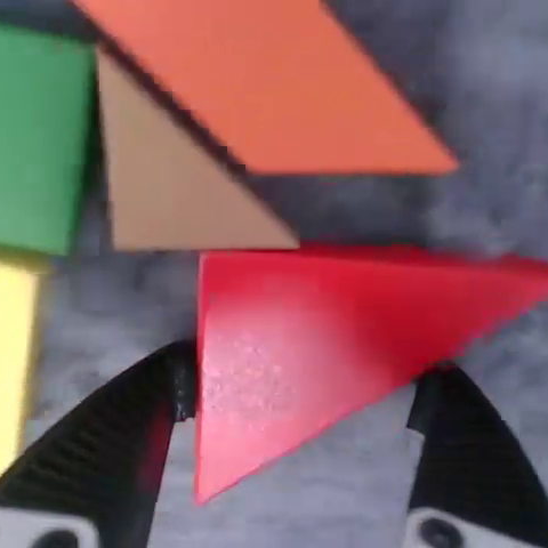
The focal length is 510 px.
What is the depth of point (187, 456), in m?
0.144
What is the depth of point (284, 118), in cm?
9.0
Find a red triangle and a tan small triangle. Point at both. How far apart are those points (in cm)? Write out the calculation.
Red triangle: pixel (319, 331), depth: about 11.1 cm
Tan small triangle: pixel (164, 190), depth: about 9.8 cm
Offset in the image plane: about 4.2 cm
Depth offset = 11.1 - 9.8 = 1.3 cm
Total distance = sqrt(offset in the image plane^2 + depth offset^2) = sqrt(4.2^2 + 1.3^2) = 4.4 cm
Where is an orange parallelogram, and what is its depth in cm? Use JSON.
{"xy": [263, 81], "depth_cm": 8.7}
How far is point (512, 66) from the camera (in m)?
0.096
